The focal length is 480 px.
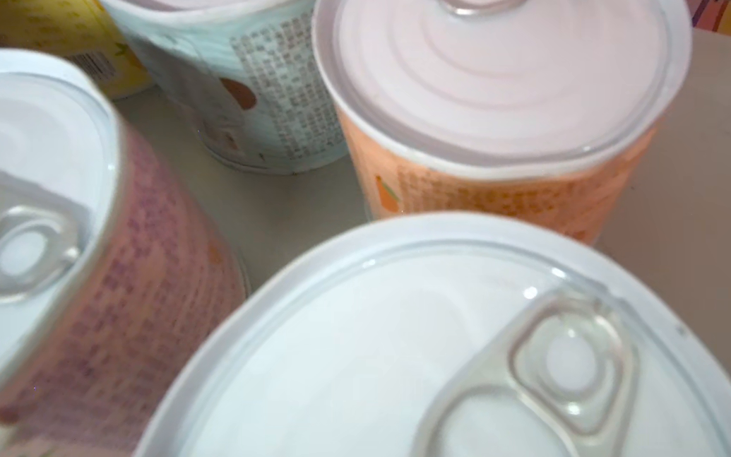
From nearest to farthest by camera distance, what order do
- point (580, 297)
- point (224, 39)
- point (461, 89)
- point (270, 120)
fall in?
1. point (580, 297)
2. point (461, 89)
3. point (224, 39)
4. point (270, 120)

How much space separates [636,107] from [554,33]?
0.02 m

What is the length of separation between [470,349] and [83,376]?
0.06 metres

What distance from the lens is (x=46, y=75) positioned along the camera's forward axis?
103mm

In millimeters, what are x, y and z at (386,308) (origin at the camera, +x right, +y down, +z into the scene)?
(3, 10, 71)

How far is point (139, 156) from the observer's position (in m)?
0.10

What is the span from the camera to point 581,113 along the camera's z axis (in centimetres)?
7.8

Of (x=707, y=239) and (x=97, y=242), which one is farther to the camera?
(x=707, y=239)

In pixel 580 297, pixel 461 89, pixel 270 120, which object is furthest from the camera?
pixel 270 120

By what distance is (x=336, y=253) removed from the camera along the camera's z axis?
7.5 centimetres

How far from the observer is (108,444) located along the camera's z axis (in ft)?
0.34

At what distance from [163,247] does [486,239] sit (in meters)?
0.06

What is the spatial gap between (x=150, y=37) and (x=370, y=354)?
0.09 meters

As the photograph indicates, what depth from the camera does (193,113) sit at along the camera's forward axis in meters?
0.14

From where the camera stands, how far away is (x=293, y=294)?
74 millimetres

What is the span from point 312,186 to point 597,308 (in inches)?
4.14

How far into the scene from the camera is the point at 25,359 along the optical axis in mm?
77

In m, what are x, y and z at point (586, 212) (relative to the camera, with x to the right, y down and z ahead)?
(0.047, -0.003, 0.096)

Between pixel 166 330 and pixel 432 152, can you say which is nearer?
pixel 432 152

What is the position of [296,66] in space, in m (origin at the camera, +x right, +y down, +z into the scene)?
(-0.017, -0.038, 0.119)

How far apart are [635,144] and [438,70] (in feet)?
0.13

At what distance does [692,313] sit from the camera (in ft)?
0.38

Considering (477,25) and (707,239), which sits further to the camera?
(707,239)
